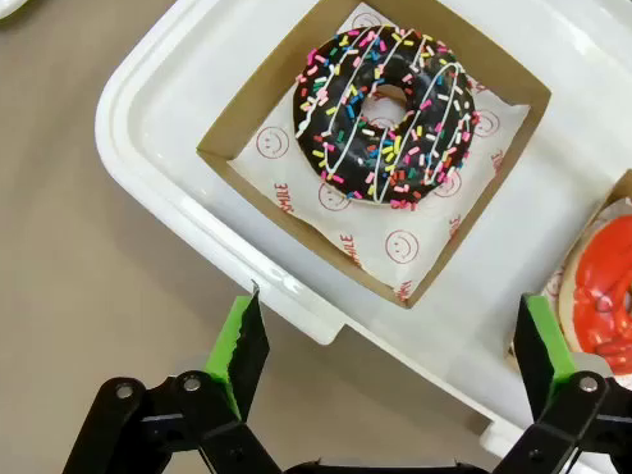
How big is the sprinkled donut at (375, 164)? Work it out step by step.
Real size: about 9.0 cm
Edges: (294, 95), (472, 133)
Size in the image = sqrt((472 - 294)^2 + (133 - 95)^2) = 182 px
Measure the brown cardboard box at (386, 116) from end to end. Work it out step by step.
Real size: about 14.6 cm
Edges: (296, 237), (461, 18)
Size in the image = sqrt((461 - 296)^2 + (237 - 18)^2) = 274 px
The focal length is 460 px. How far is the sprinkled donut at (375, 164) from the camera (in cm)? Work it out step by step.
Distance from the camera = focal length * real size / size in the image = 460 * 9.0 / 182 = 22.7 cm
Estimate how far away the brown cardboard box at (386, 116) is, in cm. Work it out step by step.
Distance from the camera = focal length * real size / size in the image = 460 * 14.6 / 274 = 24.5 cm
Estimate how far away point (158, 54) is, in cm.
22.5
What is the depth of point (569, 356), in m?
0.102
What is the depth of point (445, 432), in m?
0.239
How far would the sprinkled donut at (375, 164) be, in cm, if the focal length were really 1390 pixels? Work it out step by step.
Distance from the camera = focal length * real size / size in the image = 1390 * 9.0 / 182 = 68.7 cm
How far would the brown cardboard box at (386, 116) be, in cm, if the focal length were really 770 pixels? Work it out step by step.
Distance from the camera = focal length * real size / size in the image = 770 * 14.6 / 274 = 41.0 cm
